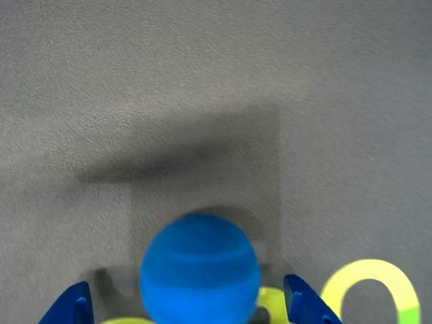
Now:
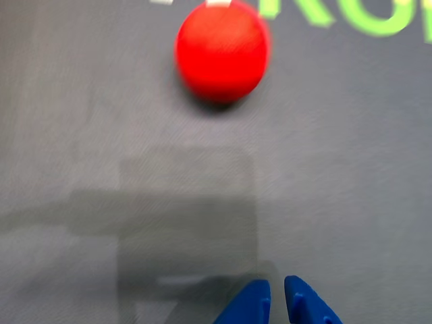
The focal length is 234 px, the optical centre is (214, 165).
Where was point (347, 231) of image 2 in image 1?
out of view
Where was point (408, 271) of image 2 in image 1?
out of view
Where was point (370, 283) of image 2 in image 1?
out of view
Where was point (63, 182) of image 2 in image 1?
out of view
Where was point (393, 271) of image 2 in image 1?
out of view
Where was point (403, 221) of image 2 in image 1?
out of view
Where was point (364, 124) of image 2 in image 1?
out of view
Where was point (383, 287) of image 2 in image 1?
out of view
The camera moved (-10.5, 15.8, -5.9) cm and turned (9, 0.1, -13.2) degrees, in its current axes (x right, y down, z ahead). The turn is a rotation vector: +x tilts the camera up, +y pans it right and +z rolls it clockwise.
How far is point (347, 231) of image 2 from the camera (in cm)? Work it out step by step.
Match in image 1: out of view, so can't triangulate
Estimated depth: about 11.9 cm
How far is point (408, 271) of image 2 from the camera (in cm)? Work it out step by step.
Match in image 1: out of view, so can't triangulate
Estimated depth: about 11.9 cm
